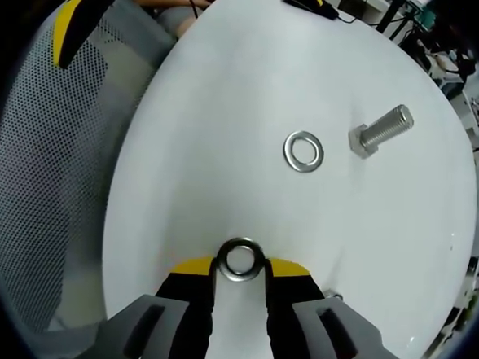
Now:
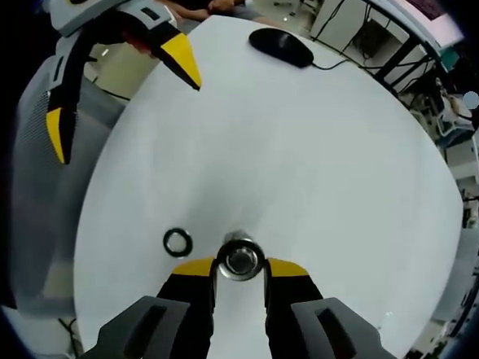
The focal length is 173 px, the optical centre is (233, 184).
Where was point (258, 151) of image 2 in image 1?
[339, 67]
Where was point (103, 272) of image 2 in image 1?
[168, 252]
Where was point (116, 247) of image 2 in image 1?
[198, 191]
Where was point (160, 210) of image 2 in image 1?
[269, 116]
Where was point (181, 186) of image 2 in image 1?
[287, 90]
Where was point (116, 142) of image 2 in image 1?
[177, 64]
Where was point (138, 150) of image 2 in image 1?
[214, 64]
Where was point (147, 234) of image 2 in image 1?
[257, 151]
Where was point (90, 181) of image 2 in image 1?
[134, 116]
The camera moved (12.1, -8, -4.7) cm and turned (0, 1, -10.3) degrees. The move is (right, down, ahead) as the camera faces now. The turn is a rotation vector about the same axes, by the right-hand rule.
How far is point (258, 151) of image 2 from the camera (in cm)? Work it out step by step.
Same point in image 1: (339, 67)
Lens distortion: too large to triangulate
Depth ~ 19.3 cm
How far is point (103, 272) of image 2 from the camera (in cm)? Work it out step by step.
Same point in image 1: (168, 252)
Lens distortion: too large to triangulate
Depth ~ 16.9 cm
